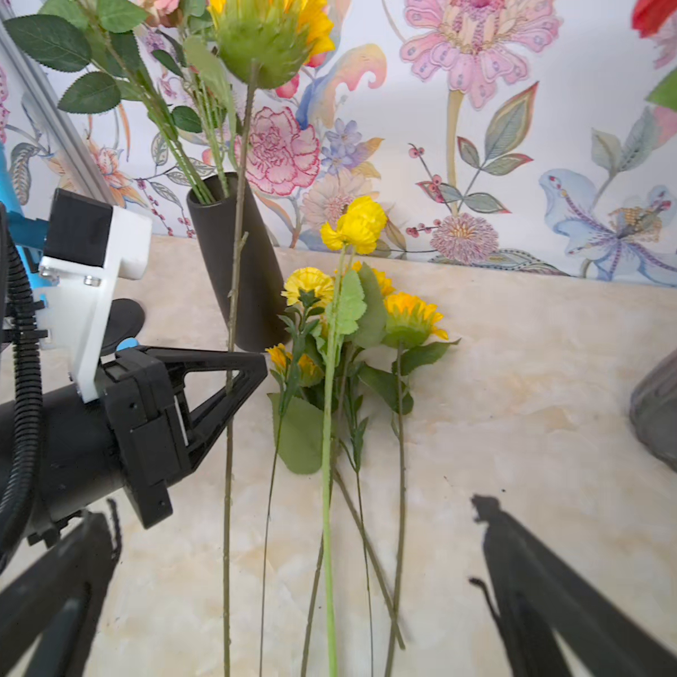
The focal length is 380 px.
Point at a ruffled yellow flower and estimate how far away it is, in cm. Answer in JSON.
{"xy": [412, 320], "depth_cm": 44.1}
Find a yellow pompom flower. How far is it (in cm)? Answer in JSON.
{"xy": [307, 278], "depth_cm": 45.2}
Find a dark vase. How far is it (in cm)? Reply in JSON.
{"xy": [262, 330], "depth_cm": 49.3}
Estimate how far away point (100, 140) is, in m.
0.734
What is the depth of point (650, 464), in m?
0.344
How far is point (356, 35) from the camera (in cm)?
44.2
